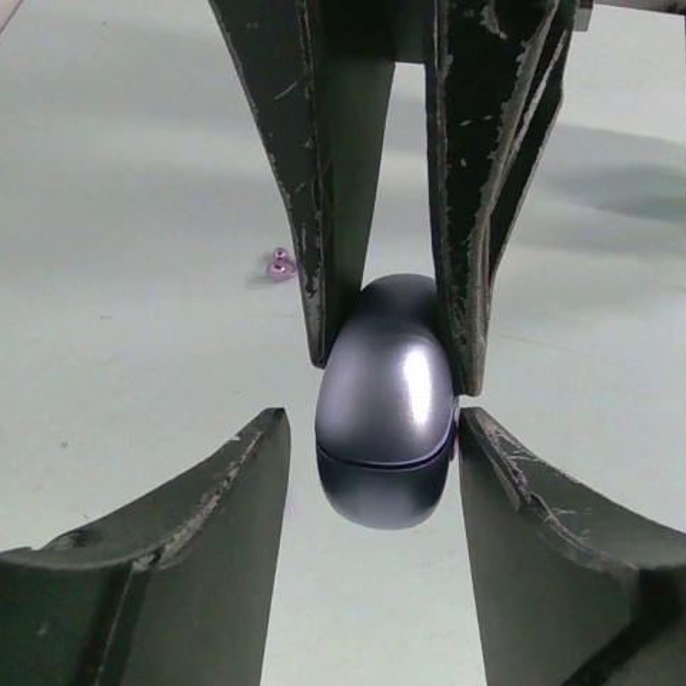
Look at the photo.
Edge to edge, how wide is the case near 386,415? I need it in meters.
0.029 meters.
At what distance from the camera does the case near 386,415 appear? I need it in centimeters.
11.8 centimeters.
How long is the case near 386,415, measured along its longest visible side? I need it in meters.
0.054 meters.
